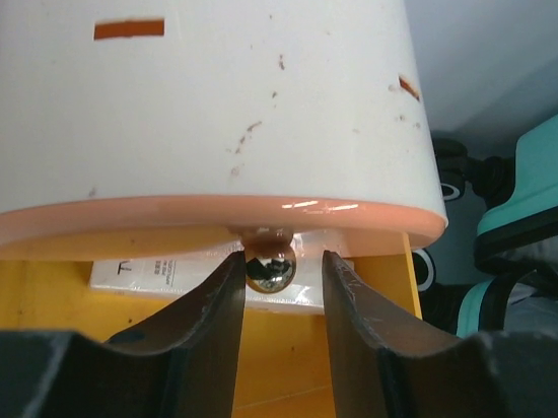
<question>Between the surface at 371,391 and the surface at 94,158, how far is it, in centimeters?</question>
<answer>approx 9 cm</answer>
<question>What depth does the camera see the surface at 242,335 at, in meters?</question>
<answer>About 0.25 m from the camera.</answer>
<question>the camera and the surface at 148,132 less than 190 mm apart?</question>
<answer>yes</answer>
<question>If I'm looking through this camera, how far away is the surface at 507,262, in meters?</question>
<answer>Approximately 0.39 m.</answer>
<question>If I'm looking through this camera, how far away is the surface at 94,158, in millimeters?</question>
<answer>Around 111 mm.</answer>
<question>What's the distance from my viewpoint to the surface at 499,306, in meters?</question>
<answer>The camera is 0.33 m from the surface at 499,306.</answer>
